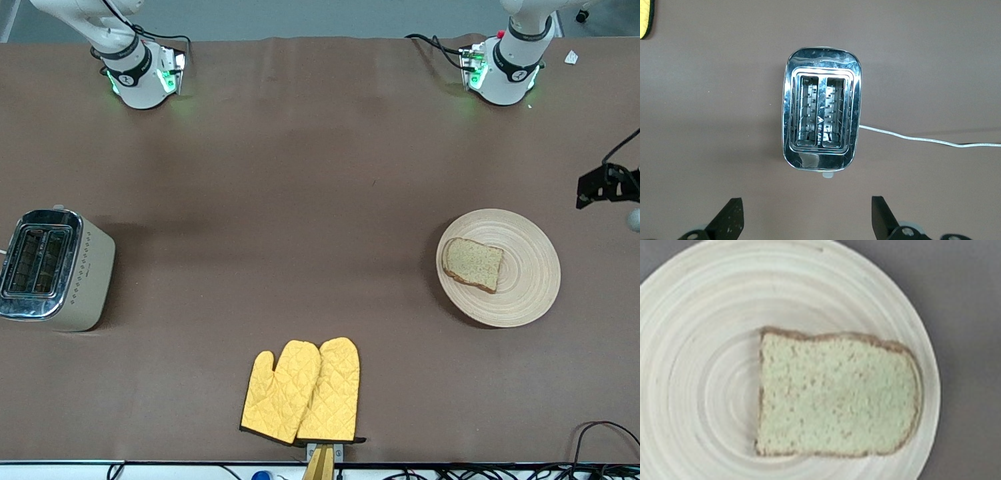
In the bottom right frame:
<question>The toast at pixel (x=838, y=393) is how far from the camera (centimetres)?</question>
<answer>Around 55.1 centimetres.</answer>
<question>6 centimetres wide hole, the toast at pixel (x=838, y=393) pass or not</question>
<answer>No</answer>
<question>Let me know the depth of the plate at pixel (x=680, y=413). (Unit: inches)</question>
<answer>Roughly 22.6 inches.</answer>
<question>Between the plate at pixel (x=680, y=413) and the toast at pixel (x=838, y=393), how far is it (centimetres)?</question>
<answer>~14.6 centimetres</answer>
